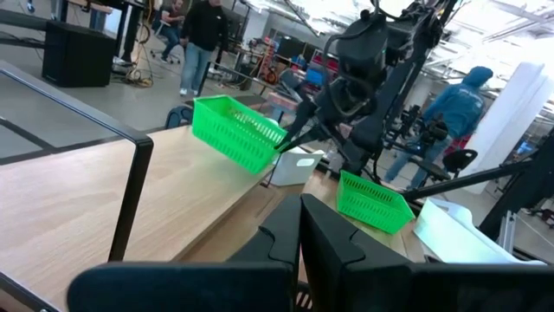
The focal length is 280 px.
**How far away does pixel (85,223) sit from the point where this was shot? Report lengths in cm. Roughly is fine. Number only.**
25

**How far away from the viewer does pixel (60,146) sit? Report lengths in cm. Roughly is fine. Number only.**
196

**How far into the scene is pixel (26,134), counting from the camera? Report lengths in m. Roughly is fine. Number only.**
1.96

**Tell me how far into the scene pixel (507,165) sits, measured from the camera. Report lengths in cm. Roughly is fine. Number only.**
67

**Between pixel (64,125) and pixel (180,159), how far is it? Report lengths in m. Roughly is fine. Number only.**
2.41

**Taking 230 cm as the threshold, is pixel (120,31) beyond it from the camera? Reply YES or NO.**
YES.

